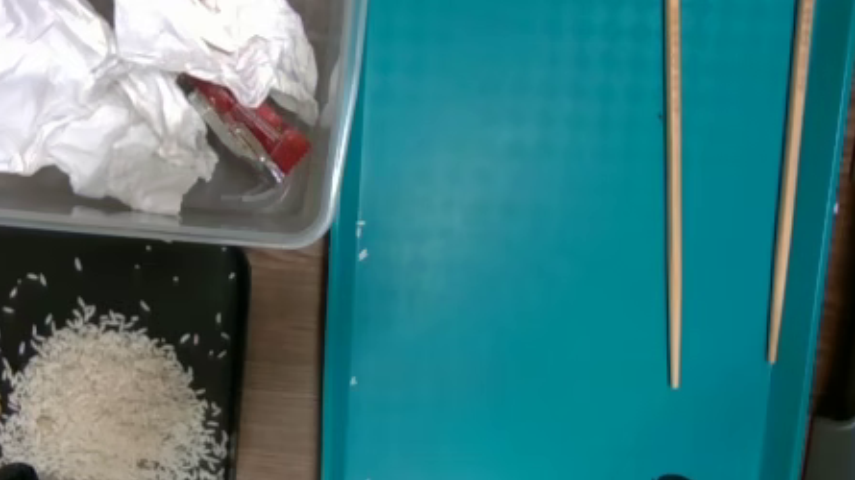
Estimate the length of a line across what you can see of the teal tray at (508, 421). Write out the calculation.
Actual size ≈ 30.2 cm
Edge pixels: (333, 240), (824, 264)
Apparent size = sqrt((824 - 333)^2 + (264 - 240)^2) = 492 px
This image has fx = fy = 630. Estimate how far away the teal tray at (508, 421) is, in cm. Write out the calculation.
Distance = focal length * actual size / apparent size = 630 * 30.2 / 492 = 38.7 cm
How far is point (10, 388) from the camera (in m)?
0.367
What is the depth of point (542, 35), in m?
0.366
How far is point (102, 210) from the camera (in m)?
0.336
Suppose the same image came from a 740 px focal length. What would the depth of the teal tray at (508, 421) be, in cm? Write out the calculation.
Distance = focal length * actual size / apparent size = 740 * 30.2 / 492 = 45.4 cm
